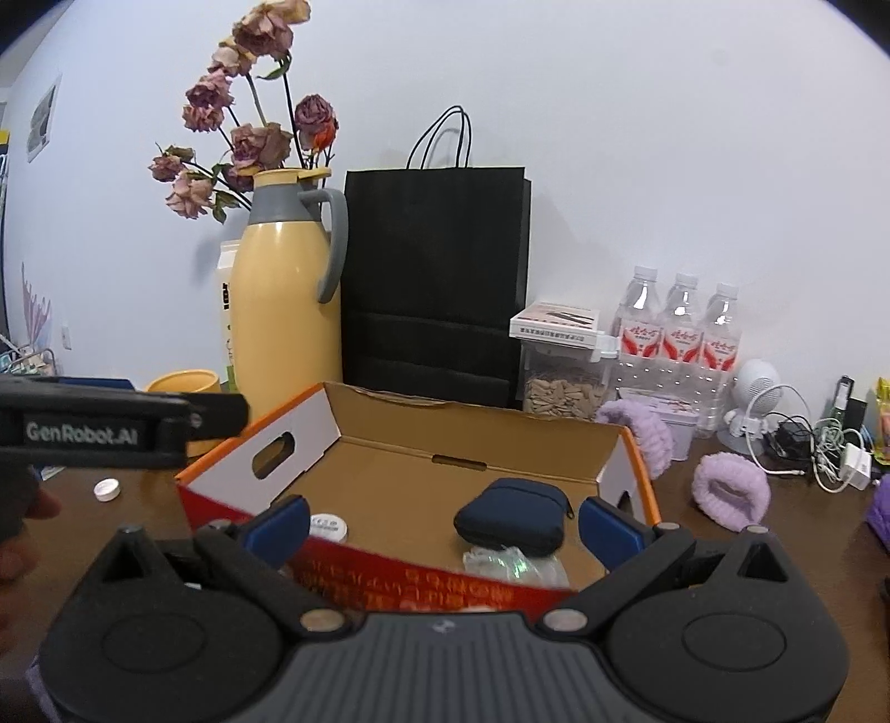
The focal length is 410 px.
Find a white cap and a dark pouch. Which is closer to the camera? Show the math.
White cap: pixel (106, 490), depth ~ 31.1 cm
Dark pouch: pixel (514, 513), depth ~ 26.8 cm
Comparison: 26.8 < 31.1
Closer: dark pouch
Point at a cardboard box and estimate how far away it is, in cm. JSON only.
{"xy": [390, 462], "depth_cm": 43.4}
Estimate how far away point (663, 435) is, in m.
0.396
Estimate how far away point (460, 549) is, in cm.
31.9
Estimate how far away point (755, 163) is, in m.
0.402
